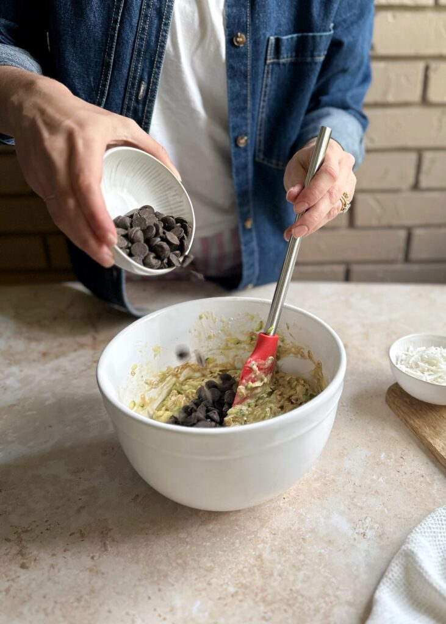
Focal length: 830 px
Question: Actual length of the red silicone spatula, please. (in cm)
Answer: 25.6

Question: Whats the length of the stainless steel handle at x=294, y=241
(in cm)
Answer: 19.3

